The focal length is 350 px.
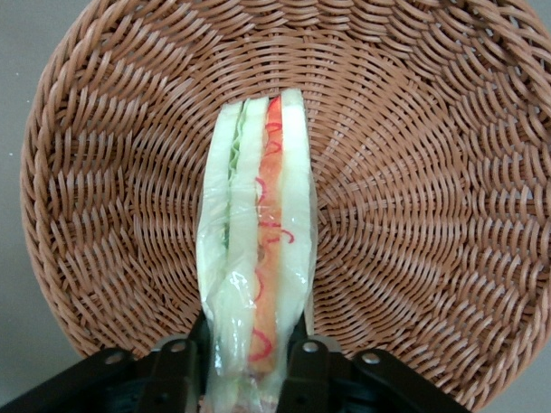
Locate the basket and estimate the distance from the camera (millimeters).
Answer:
(423, 184), 210 millimeters

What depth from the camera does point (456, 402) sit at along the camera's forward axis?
0.089 meters

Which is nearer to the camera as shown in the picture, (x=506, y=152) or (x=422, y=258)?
(x=506, y=152)

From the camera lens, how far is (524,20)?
0.151 m

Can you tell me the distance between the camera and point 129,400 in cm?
10.4

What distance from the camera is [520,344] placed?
0.593 ft

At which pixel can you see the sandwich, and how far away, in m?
(256, 229), 0.144 m

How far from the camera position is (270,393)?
12.4cm

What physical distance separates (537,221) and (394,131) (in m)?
0.088

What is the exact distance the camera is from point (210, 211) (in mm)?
153

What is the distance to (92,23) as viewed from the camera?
163mm

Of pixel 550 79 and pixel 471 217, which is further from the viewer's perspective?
pixel 471 217

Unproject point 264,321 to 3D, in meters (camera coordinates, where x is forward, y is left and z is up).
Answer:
(0.130, 0.004, -0.043)

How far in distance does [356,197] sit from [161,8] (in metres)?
0.147

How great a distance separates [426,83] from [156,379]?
19.8 centimetres

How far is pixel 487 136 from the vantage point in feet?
0.626

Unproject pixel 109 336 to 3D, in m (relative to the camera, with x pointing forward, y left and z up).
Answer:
(0.215, 0.101, -0.080)

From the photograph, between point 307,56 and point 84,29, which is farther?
point 307,56

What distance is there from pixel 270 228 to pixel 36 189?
13.2 cm
